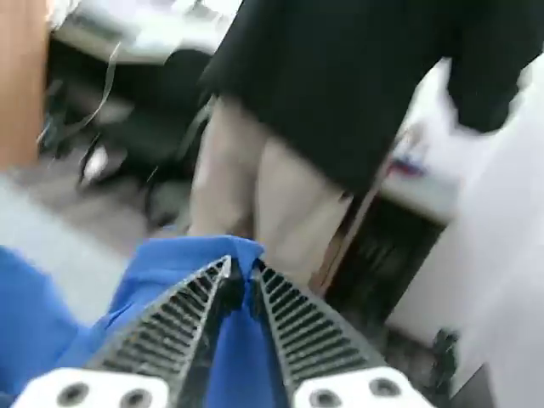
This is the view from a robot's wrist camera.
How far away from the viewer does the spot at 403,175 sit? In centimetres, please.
about 142.7 cm

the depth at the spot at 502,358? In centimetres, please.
about 107.7 cm

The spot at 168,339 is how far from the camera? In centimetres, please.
about 9.1 cm

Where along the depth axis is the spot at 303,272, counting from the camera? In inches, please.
about 31.6 in

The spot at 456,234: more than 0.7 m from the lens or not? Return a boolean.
true

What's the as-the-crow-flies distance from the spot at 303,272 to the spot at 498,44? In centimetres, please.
about 51.5 cm

